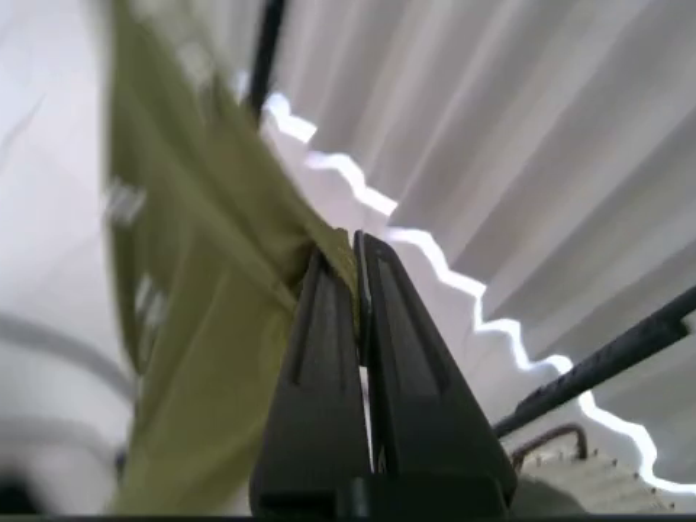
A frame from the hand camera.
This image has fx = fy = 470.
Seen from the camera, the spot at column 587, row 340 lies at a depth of 1.33 m.
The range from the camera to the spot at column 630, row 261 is 1.17 m.
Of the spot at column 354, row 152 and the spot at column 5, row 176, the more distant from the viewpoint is the spot at column 354, row 152.
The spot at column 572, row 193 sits 1.20 m from the camera.
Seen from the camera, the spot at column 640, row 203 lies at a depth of 1.11 m.
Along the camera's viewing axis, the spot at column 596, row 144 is 1.12 m out.
